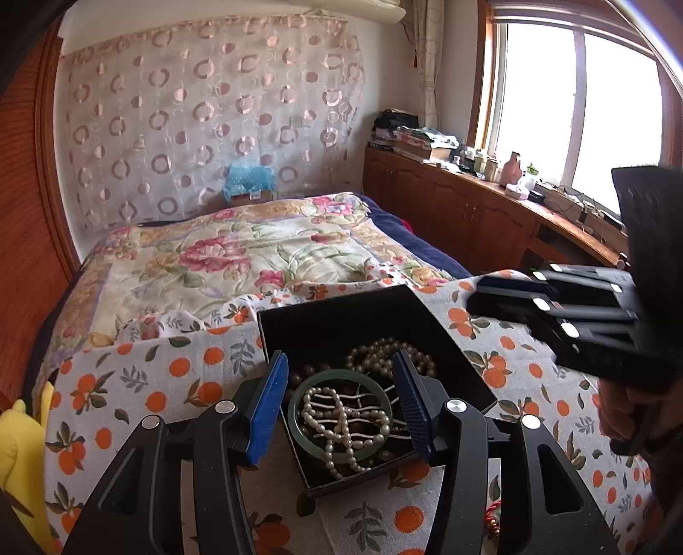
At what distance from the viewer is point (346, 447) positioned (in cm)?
13.8

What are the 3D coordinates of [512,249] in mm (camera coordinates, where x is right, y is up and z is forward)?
(872, 213, 1126)

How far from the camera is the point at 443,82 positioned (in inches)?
57.47

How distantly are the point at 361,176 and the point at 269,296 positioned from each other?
1.760 meters

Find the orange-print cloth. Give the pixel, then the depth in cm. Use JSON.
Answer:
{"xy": [171, 384], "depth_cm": 18.0}

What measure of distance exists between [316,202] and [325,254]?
50.2cm

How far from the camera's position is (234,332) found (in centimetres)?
23.3

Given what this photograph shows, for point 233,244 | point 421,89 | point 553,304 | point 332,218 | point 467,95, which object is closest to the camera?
point 553,304

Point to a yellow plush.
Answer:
(21, 427)

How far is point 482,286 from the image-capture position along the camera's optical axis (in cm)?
15.0

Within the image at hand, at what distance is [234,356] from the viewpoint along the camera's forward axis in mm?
214

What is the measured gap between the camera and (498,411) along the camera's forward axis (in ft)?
0.611

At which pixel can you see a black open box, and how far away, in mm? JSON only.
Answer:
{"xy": [342, 316], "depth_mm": 208}

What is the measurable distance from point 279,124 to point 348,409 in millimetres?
1952

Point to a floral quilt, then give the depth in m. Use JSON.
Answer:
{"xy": [239, 252], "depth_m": 0.895}

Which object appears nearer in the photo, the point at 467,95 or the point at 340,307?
the point at 340,307

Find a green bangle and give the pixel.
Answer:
[295,423]

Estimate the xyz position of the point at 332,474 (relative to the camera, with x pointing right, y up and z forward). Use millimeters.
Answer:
(-5, -108, 129)

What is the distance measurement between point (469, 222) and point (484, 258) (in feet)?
0.731

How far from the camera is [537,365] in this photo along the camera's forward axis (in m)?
0.227

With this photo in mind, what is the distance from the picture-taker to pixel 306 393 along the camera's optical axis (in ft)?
0.558

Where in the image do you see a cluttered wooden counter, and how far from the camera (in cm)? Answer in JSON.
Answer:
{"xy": [491, 192], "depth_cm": 114.3}

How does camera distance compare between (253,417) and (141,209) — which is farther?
(141,209)
